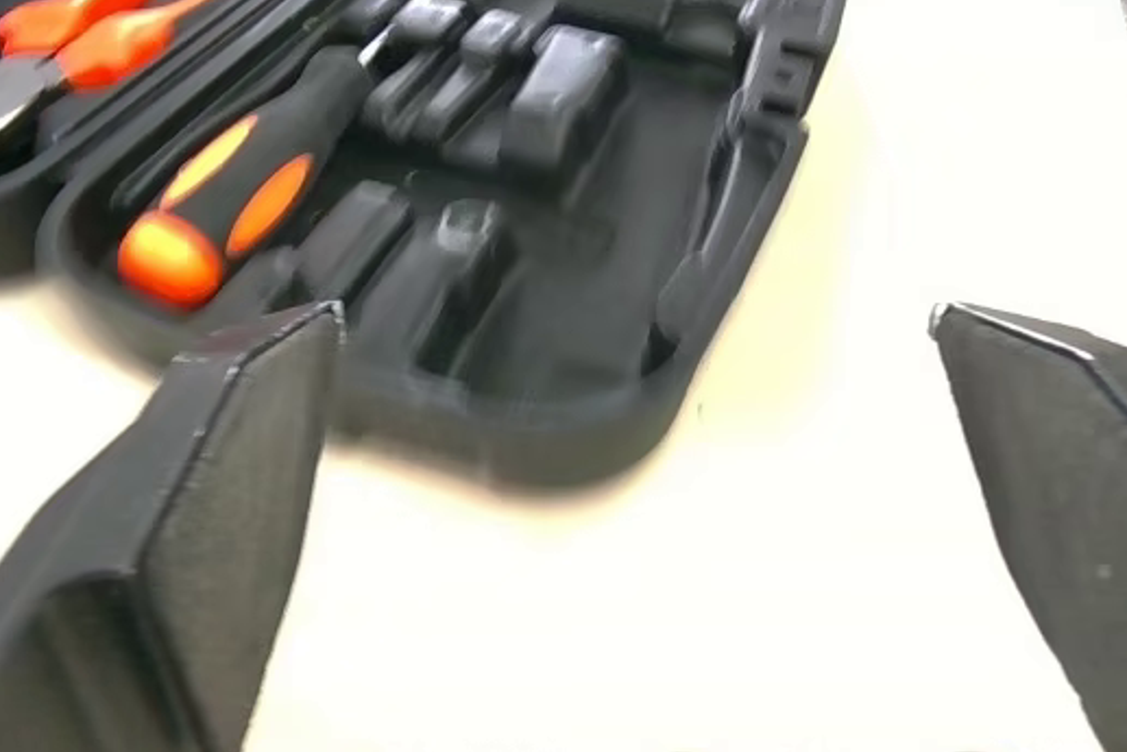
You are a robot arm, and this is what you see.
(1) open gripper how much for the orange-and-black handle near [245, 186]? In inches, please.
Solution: About 1.0 inches.
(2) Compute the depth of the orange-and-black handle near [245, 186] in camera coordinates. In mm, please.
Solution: About 194 millimeters.
